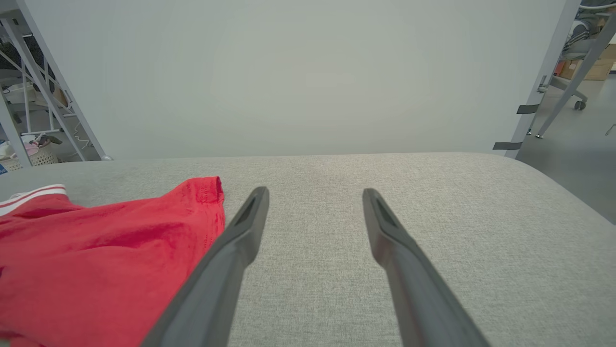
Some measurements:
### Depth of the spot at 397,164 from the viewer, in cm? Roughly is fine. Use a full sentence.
From where the picture was taken, the spot at 397,164 is about 38cm away.

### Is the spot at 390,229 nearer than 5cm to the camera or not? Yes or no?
No

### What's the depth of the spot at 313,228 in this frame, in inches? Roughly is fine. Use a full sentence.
Along the camera's viewing axis, the spot at 313,228 is 10in out.

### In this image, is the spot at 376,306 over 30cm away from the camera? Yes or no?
No

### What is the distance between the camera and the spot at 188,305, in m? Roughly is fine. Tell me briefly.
The camera is separated from the spot at 188,305 by 0.06m.

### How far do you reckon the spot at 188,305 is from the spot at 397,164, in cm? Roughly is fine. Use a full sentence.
In the real scene, the spot at 188,305 and the spot at 397,164 are separated by 37cm, point to point.

